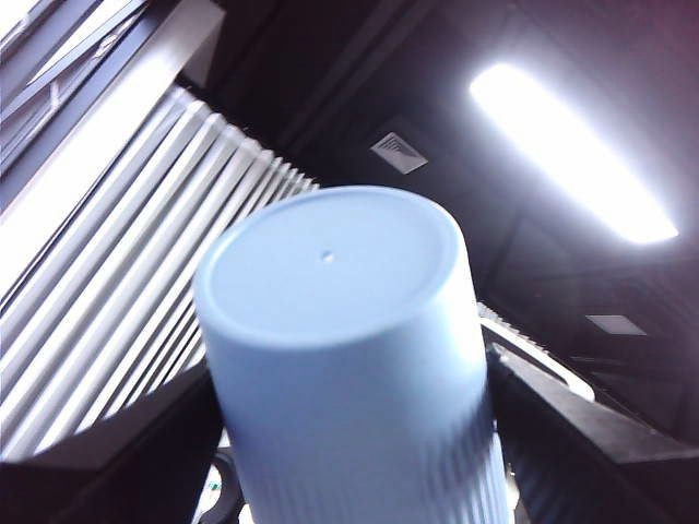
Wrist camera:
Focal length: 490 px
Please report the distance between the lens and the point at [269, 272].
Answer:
~9.9 centimeters.
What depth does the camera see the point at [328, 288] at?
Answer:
~9.4 centimeters.
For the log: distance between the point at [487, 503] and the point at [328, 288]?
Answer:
~5.9 centimeters.
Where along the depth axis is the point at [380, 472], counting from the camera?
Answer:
~9.4 centimeters.
